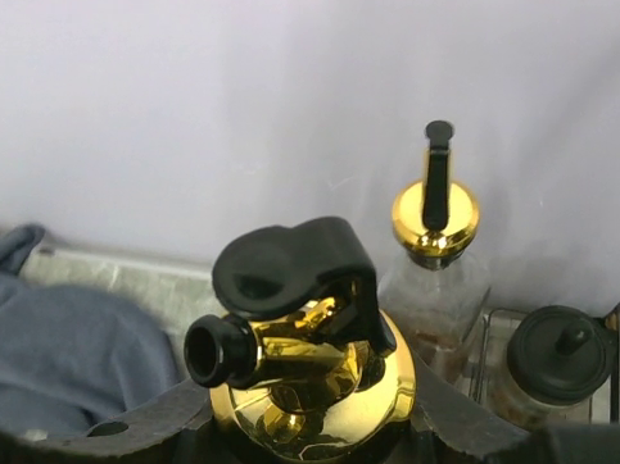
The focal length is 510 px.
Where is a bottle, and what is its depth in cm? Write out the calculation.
Location: (560, 354)
Endpoints: (509, 343), (589, 395)
Size in pixels = √((589 − 509)² + (395 − 343)²) = 95 px
True size ≈ 5.7 cm
Distance = focal length × true size ÷ size in pixels = 510 × 5.7 ÷ 95 = 30.6 cm
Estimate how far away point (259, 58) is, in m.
0.279
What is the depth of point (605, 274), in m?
0.408
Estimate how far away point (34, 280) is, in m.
0.535
